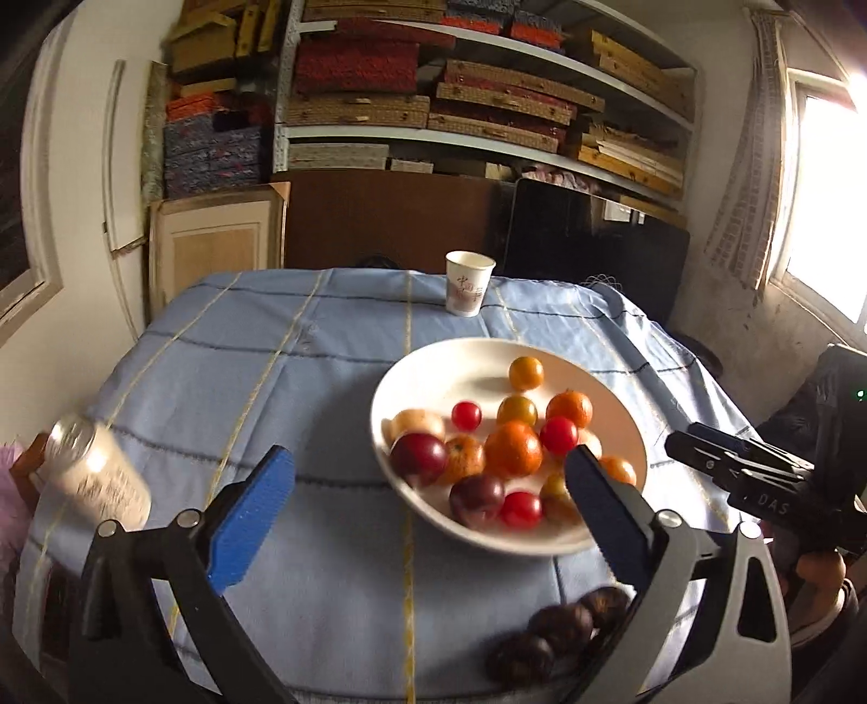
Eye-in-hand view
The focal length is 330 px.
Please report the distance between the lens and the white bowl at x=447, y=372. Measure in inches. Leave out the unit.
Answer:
13.7
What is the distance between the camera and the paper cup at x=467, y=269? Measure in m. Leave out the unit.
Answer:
0.447
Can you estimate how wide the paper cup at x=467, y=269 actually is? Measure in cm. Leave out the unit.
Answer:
6.0
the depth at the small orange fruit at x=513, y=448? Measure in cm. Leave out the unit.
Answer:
23.2
